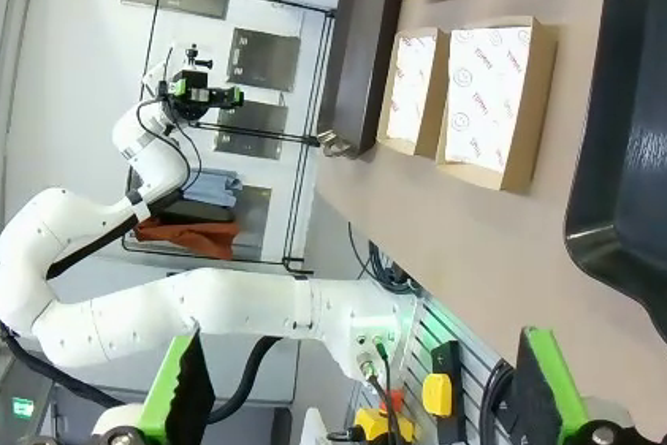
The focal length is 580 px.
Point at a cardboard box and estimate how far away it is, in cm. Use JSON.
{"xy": [503, 59], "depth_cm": 47.8}
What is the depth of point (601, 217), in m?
0.357
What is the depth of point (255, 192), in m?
4.400
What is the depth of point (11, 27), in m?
3.665
